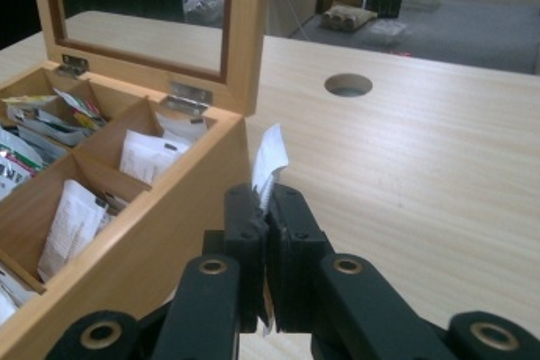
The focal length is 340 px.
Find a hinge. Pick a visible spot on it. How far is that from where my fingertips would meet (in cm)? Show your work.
Where the fingertips would meet: at (254, 207), depth ~ 11.2 cm
Hinge: at (190, 99), depth ~ 24.2 cm
Forward = object depth - fingertip depth = 24.2 - 11.2 = 13.0 cm
Right of the fingertips ~ -3.6 cm
Down from the fingertips ~ -6.9 cm
Distance = sqrt(forward**2 + right**2 + down**2) = sqrt(13.0**2 + (-3.6)**2 + (-6.9)**2) = 15.2 cm
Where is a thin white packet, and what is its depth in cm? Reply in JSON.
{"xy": [80, 219], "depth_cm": 20.0}
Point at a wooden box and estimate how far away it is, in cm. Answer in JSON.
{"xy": [144, 58], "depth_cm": 26.2}
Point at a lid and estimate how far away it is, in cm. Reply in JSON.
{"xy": [194, 36], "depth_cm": 25.3}
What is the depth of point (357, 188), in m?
0.27
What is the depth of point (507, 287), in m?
0.20
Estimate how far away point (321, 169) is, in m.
0.28
